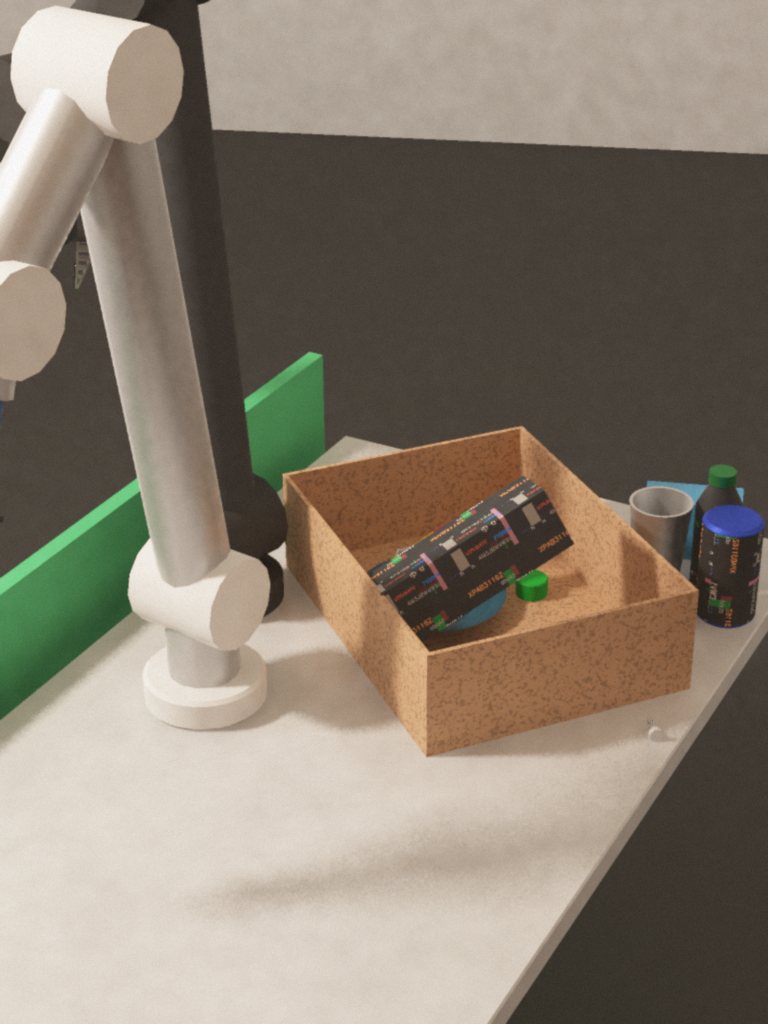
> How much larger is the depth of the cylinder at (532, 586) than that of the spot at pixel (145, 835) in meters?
0.3
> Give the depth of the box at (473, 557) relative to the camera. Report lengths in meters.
1.9
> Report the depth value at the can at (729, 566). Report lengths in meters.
2.0
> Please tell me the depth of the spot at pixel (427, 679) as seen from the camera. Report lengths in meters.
1.8
